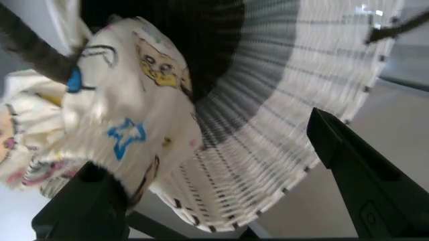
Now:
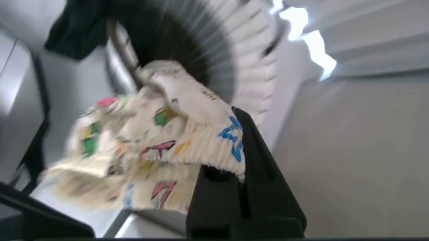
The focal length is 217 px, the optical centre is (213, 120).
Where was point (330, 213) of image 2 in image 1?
out of view
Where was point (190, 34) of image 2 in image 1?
out of view
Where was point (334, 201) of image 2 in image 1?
[335, 231]
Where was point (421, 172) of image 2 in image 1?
out of view
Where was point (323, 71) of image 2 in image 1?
hidden
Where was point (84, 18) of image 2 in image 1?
out of view
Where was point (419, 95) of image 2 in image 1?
out of view
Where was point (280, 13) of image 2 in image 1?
out of view
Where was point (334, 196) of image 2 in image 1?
[336, 225]
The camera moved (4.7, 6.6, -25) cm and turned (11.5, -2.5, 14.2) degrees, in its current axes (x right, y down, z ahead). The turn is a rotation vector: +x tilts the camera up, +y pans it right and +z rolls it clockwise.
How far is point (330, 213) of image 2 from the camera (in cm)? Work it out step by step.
Match in image 1: out of view, so can't triangulate
Estimated depth: about 87.1 cm
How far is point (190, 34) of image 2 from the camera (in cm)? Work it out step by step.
Match in image 1: out of view, so can't triangulate
Estimated depth: about 70.7 cm
